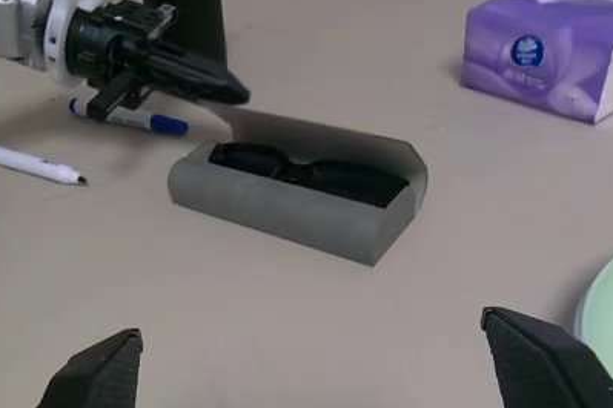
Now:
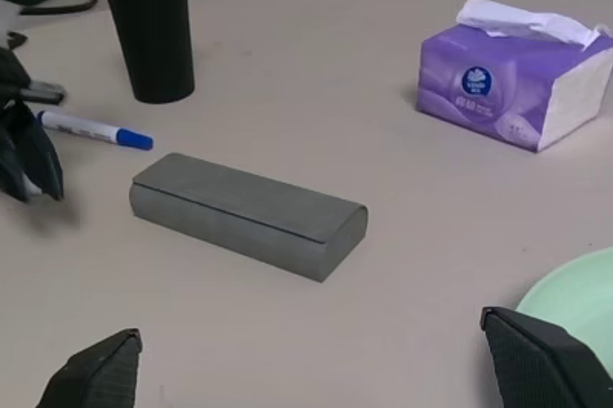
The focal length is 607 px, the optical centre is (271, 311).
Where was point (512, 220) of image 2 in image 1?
[572, 196]
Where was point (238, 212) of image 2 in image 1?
[282, 195]
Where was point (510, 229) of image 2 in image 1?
[571, 206]
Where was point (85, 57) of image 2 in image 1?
hidden
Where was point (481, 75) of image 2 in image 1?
[532, 45]
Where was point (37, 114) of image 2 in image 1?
[69, 103]
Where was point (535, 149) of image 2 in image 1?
[592, 121]
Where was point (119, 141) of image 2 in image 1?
[153, 128]
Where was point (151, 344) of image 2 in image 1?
[197, 335]
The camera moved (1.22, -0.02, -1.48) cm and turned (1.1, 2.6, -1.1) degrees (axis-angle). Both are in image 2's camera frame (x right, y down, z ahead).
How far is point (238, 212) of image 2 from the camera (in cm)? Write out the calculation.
In image 1: (282, 195)
Lens distortion: small
Corrected for the turn = (282, 195) rotated by (-1.1, -2.6, 1.1) degrees = (257, 207)
Disparity in x = 257 - 238 = 19 px
Pixels from centre = 257 - 271 = -14 px
Depth = (focal length * move right - pixels from centre * move ahead) / disparity = (607 * 1.22 - (-14) * (-1.48)) / 19 = (740.54 - 20.72) / 19 = 719.82 / 19 = 37.9 cm
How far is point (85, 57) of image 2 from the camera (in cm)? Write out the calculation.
In image 1: hidden, so can't triangulate
Depth ≈ 70.0 cm
